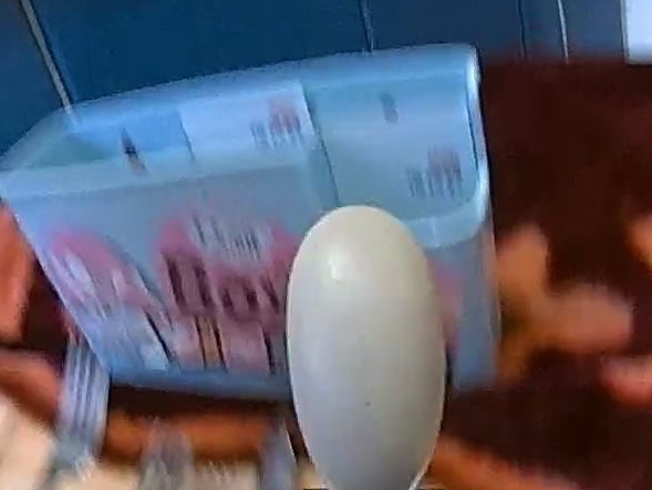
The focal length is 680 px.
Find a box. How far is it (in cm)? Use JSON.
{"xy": [164, 212], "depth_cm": 22.4}
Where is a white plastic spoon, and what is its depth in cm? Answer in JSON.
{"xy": [361, 322], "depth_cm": 12.5}
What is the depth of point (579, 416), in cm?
23.0
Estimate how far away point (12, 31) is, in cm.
64.7
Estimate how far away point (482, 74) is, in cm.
46.2
